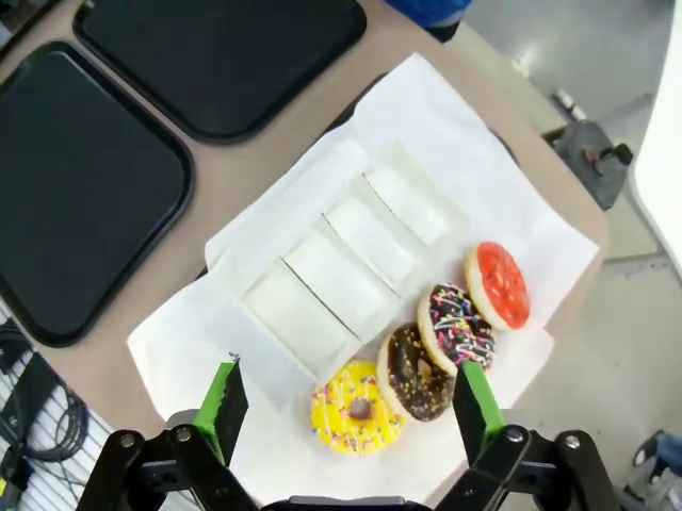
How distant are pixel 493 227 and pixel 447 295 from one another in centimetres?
11.4

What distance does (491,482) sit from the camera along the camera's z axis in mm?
71

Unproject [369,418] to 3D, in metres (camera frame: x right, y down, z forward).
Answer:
(0.026, 0.148, 0.345)

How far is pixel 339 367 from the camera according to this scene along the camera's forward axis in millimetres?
335

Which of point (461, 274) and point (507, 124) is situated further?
point (507, 124)

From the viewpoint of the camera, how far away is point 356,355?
352 mm

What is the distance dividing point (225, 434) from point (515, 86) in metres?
1.97

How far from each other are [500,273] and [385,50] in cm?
29.6

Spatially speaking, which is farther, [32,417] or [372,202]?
[32,417]

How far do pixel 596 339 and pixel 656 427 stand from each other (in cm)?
86.3

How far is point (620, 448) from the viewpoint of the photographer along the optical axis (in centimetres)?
143.5

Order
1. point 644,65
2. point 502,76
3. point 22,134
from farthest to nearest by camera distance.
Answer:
point 644,65 > point 502,76 > point 22,134

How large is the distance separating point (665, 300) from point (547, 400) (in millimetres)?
1019

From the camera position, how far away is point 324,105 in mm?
400

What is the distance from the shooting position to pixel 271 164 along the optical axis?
0.39 m

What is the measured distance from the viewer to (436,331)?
330mm

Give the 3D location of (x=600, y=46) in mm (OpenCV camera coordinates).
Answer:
(1623, -1361, 1746)

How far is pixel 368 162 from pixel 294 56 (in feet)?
0.52

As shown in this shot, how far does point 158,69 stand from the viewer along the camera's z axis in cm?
37.1

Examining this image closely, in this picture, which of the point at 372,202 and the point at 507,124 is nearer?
the point at 372,202

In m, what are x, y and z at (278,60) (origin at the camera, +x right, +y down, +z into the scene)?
(-0.072, -0.232, 0.395)

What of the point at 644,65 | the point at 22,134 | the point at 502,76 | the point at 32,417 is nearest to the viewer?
the point at 22,134

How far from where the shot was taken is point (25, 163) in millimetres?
334
